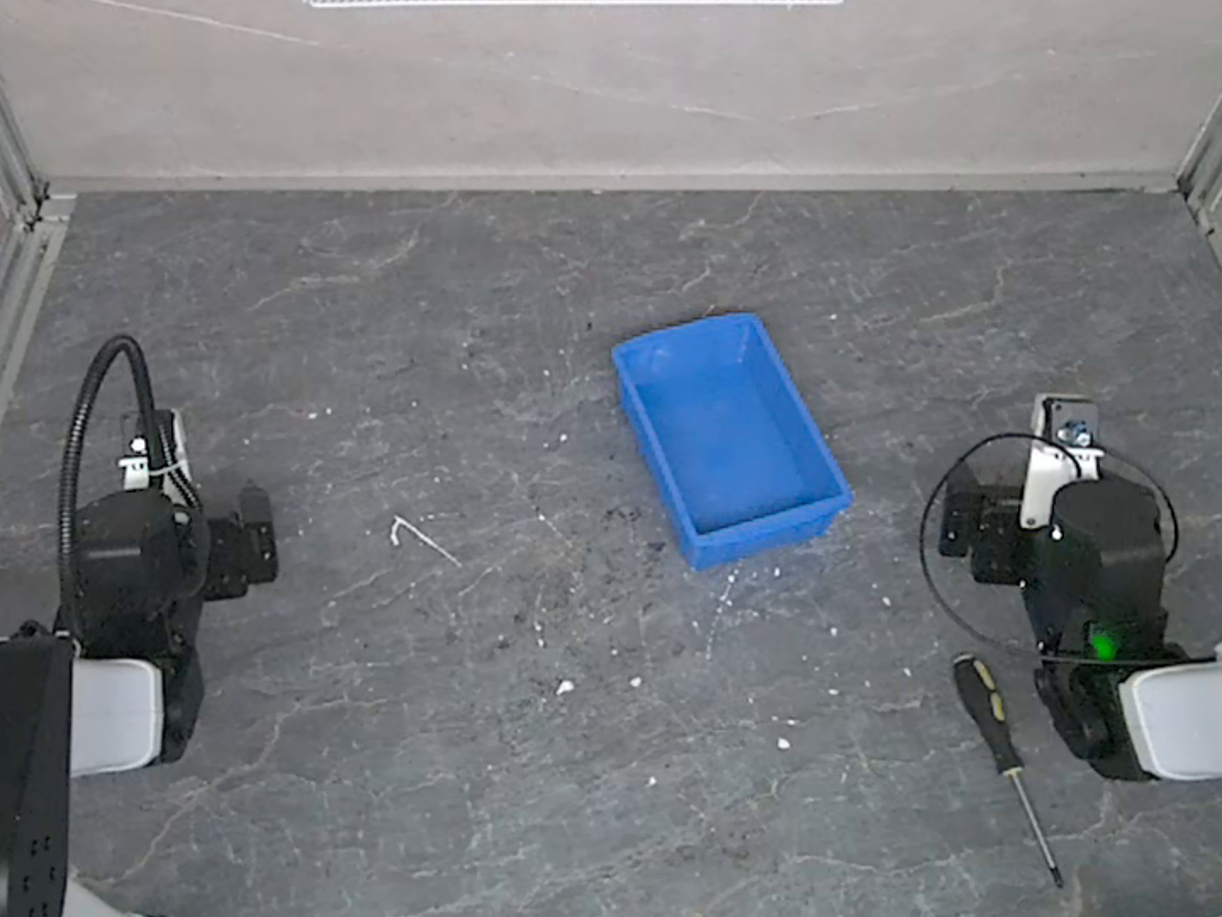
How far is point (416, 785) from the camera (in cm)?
86.6
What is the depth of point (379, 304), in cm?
114.6
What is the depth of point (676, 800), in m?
0.86
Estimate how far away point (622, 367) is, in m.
1.02
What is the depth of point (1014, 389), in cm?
109.0
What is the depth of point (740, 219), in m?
1.21
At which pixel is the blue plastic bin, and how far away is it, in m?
(734, 447), 1.007 m
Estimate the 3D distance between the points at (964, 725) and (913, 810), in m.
0.07
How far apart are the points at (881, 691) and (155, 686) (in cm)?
51.9
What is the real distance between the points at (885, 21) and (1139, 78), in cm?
27.2
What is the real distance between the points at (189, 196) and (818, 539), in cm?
68.8
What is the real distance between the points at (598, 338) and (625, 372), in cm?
10.4
